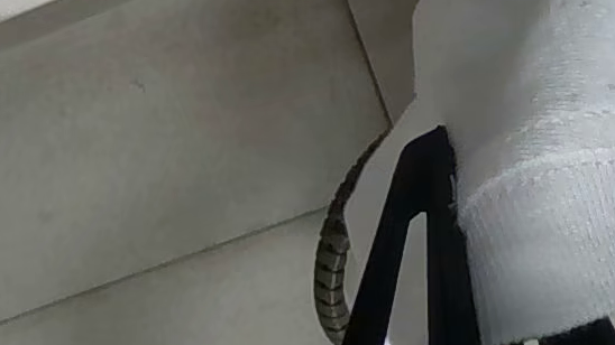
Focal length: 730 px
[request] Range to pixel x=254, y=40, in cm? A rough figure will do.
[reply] 68 centimeters.
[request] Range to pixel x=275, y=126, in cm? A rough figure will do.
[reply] 69 centimeters.
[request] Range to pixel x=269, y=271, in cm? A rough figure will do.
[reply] 70 centimeters.
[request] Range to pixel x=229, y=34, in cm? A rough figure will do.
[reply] 69 centimeters.
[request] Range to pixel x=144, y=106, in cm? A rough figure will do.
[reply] 71 centimeters.
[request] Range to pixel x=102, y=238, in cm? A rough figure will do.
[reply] 73 centimeters.
